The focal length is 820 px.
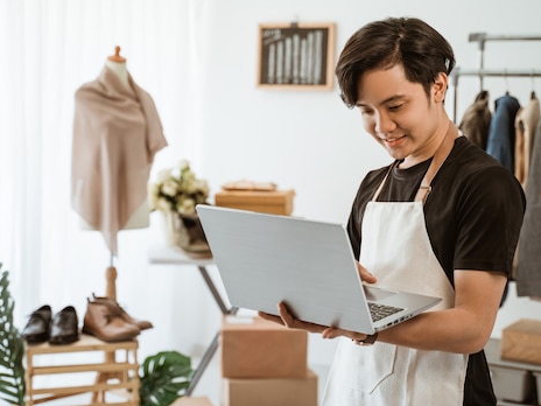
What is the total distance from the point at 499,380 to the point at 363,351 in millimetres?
1809

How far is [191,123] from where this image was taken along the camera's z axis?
444 cm

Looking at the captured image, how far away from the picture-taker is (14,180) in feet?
11.6

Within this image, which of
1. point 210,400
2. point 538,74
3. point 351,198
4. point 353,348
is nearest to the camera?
point 353,348

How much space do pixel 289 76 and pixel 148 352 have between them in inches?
64.3

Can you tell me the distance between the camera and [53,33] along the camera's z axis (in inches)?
147

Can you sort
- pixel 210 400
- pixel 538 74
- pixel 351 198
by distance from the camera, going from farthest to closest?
pixel 351 198 → pixel 210 400 → pixel 538 74

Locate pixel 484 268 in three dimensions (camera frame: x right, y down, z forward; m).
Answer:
(0.32, 0.10, 1.21)

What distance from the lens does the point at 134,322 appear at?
2899 millimetres

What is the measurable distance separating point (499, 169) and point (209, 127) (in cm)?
336

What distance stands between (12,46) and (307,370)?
181 cm

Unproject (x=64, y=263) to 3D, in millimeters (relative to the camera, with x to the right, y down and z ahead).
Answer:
(-960, 280, 3891)

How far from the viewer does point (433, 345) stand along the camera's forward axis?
1229mm

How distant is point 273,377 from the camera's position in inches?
127

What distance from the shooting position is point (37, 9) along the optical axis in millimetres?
3558

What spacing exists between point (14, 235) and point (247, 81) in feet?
5.01

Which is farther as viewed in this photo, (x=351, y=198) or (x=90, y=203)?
(x=351, y=198)

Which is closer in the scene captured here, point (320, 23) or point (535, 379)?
point (535, 379)

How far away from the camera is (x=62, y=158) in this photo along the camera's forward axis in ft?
12.7

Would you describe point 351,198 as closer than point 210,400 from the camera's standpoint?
No

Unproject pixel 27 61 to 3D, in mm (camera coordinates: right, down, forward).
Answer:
(-1043, -609, 3576)

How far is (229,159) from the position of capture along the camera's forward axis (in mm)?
4504

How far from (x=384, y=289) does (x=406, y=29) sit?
42cm
